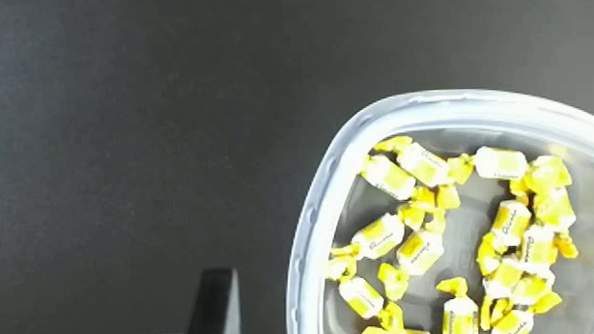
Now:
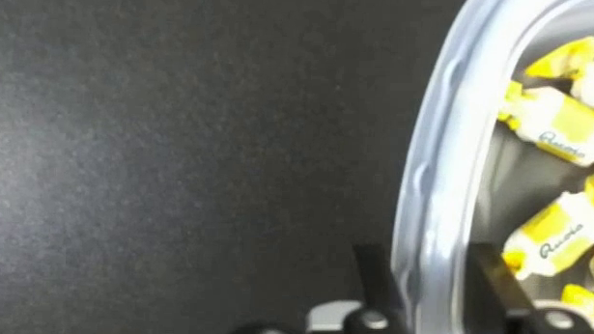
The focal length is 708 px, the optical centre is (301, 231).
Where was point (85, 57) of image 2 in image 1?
[69, 141]
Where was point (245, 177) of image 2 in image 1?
[171, 214]
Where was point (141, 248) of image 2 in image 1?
[105, 257]
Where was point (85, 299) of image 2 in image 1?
[70, 288]
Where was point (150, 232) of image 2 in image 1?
[111, 247]
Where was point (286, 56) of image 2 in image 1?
[196, 142]
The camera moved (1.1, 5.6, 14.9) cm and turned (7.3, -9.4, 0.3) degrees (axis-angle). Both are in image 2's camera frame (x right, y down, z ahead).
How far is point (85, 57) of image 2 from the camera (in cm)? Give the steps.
Same point in image 1: (69, 141)
Lens distortion: small
Without the rotation = (69, 141) rotated by (-7.3, 9.4, -0.3) degrees = (193, 234)
Shift in y = 234 - 57 = 177 px
Pixels from centre = 234 - 231 = 3 px
Depth = (focal length · move down - pixels from centre · move ahead) / shift = (708 · 5.6 - 3 · 14.9) / 177 = (3964.8 - 44.7) / 177 = 3920.1 / 177 = 22.1 cm
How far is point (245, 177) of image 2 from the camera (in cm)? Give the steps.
Same point in image 1: (171, 214)
Lens distortion: small
Without the rotation = (171, 214) rotated by (-7.3, 9.4, -0.3) degrees = (289, 305)
Shift in y = 305 - 177 = 128 px
Pixels from centre = 305 - 231 = 74 px
Depth = (focal length · move down - pixels from centre · move ahead) / shift = (708 · 5.6 - 74 · 14.9) / 128 = (3964.8 - 1102.6) / 128 = 2862.2 / 128 = 22.4 cm
